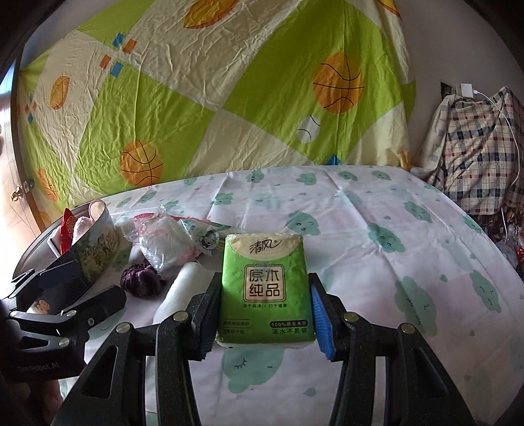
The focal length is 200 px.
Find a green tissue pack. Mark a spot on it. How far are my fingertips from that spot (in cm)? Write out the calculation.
Where the fingertips would meet: at (266, 281), depth ≈ 12.9 cm
Green tissue pack: at (266, 299), depth ≈ 10.0 cm
Ahead = object depth − fingertip depth = 10.0 − 12.9 = -2.9 cm
Right of the fingertips ≈ 0.0 cm
Down from the fingertips ≈ 0.2 cm
Distance = √(ahead² + right² + down²) = √((-2.9)² + 0.0² + 0.2²) = 2.9 cm
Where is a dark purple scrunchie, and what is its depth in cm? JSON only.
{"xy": [140, 280], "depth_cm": 17.3}
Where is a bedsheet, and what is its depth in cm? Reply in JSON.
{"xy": [157, 90], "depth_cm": 35.4}
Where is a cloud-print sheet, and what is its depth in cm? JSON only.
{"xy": [386, 243], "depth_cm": 22.0}
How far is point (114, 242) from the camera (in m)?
0.270
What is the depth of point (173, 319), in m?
0.074
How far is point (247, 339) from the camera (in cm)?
8.9
